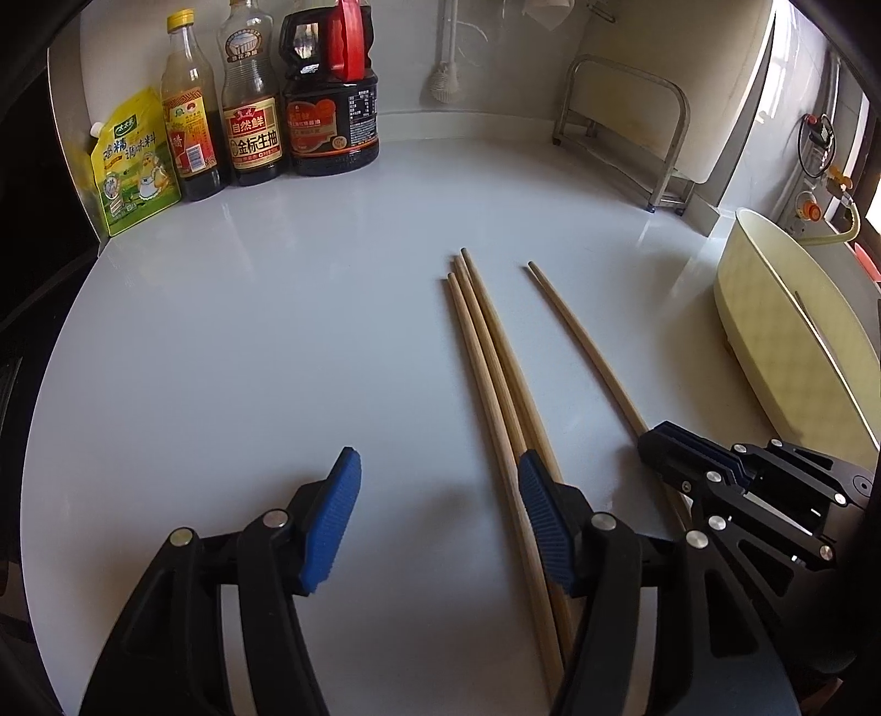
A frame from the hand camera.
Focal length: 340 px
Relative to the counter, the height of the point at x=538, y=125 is 2.8 centimeters.
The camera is 13.9 centimeters above the counter.
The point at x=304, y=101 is 8.8 centimeters above the counter.
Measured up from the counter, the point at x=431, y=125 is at 2.0 centimeters.
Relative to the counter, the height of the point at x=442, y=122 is 2.5 centimeters.
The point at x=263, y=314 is 0.0 centimeters above the counter.
